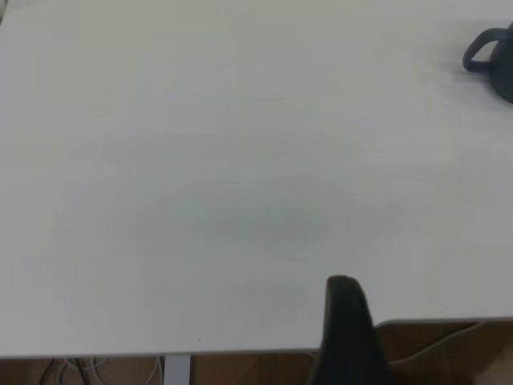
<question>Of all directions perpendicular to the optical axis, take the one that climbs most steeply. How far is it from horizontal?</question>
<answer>25 degrees</answer>
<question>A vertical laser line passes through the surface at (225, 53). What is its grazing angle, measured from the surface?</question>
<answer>90 degrees</answer>
